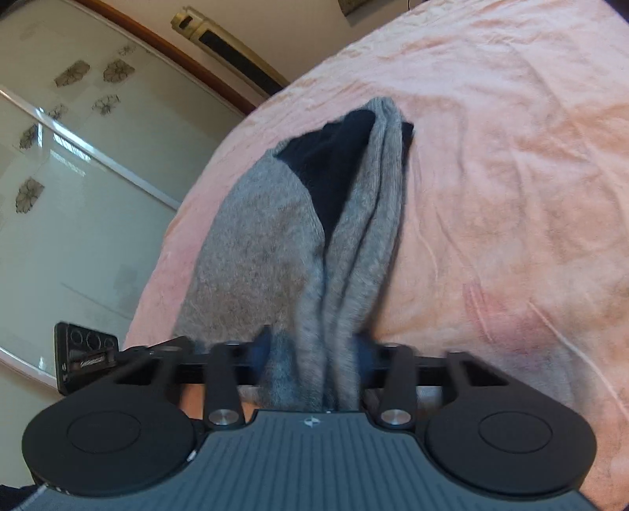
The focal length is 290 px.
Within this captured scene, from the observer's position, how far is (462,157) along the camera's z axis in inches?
6.65

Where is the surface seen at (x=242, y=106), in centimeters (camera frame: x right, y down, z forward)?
(-36.8, -85.0, 139.0)

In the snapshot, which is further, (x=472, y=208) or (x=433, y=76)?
(x=433, y=76)

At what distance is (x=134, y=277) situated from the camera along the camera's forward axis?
0.836m

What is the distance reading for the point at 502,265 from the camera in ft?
0.400

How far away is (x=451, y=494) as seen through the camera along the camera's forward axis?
3.4 centimetres

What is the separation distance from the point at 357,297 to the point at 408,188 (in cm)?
10.1

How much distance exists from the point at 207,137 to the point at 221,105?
0.264 meters

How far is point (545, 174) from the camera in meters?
0.117

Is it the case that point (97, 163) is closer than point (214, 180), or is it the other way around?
point (214, 180)

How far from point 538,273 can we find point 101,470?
0.538ft

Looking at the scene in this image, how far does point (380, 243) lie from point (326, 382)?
0.084 metres

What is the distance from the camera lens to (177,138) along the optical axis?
110.7 cm

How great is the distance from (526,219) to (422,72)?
0.232 metres

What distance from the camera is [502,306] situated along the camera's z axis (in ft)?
0.373

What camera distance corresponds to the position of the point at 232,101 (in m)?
1.362

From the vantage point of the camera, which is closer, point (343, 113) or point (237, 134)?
point (343, 113)

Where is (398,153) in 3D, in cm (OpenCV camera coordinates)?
(6.3, -7.9, 19.3)

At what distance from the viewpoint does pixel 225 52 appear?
37.39 inches

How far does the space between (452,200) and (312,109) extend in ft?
1.117

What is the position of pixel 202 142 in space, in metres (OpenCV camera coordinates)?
(-0.501, -0.561, 1.208)

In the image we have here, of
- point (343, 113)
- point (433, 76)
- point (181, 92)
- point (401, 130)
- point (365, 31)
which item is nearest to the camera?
point (401, 130)

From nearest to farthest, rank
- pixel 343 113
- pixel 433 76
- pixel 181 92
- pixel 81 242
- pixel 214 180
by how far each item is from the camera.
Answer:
pixel 433 76 → pixel 343 113 → pixel 214 180 → pixel 81 242 → pixel 181 92
